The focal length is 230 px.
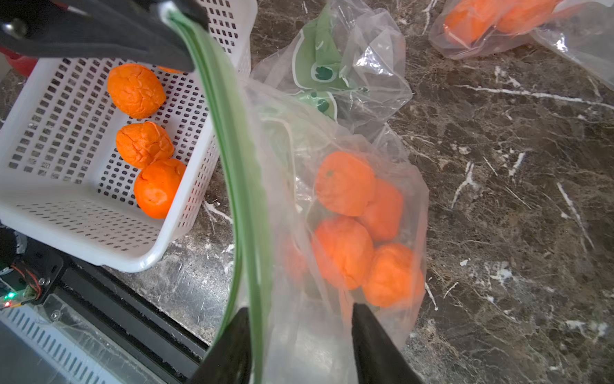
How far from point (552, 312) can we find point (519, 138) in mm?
214

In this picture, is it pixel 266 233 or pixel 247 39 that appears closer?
pixel 266 233

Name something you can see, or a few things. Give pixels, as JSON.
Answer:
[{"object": "zip-top bag", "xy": [287, 130]}]

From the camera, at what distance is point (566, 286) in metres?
0.300

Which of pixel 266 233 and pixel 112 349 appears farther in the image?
pixel 112 349

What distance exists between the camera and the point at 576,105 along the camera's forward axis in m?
0.340

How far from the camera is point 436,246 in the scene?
0.320 meters

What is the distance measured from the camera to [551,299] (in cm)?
29.9

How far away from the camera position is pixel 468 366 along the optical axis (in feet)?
0.961

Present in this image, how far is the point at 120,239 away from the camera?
0.276 m

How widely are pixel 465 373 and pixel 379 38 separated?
0.388m

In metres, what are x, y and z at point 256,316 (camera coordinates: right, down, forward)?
(-0.016, 0.037, 0.074)

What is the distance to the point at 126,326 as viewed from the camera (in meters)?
0.334

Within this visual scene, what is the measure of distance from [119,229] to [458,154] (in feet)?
1.554

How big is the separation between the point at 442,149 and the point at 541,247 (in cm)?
17.0

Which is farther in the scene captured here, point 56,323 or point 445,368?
point 56,323

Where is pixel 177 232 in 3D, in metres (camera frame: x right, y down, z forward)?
(-0.166, 0.048, 0.296)

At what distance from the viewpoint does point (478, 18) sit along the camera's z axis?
0.962 ft
